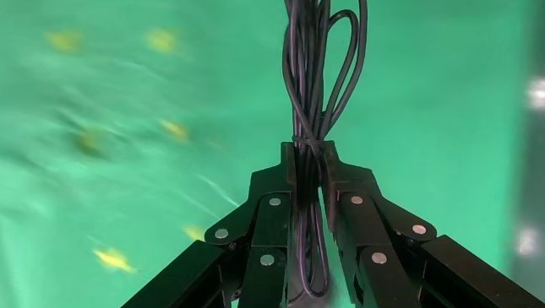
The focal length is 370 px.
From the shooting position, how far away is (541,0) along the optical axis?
326 millimetres

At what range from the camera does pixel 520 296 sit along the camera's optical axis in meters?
0.077

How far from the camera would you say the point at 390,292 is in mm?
78

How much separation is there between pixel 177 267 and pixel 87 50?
0.191m

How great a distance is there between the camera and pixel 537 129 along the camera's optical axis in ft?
1.194

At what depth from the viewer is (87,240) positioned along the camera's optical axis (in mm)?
257

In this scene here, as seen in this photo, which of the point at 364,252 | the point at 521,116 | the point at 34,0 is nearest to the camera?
the point at 364,252

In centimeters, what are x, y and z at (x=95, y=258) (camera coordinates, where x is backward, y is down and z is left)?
(-26.2, 7.3, 12.4)

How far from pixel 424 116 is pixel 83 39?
27.4 centimetres

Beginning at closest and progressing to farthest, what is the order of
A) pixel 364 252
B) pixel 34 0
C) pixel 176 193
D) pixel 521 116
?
pixel 364 252 < pixel 34 0 < pixel 176 193 < pixel 521 116

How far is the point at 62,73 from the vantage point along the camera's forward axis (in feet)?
0.745

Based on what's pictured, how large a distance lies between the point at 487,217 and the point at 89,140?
15.12 inches

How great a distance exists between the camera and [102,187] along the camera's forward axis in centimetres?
25.2

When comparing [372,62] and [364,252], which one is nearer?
[364,252]

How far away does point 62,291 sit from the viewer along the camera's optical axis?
260mm

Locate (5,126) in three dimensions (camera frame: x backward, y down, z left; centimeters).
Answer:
(-22.5, -1.6, 16.0)

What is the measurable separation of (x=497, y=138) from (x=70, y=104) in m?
0.373

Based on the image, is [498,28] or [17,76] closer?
[17,76]

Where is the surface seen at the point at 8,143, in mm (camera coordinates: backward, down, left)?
(-227, -7, 160)

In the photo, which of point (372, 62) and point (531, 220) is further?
point (531, 220)

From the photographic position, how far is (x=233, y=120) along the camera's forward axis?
271 mm

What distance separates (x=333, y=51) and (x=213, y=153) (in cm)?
12.0

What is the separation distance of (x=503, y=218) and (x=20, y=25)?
0.454m
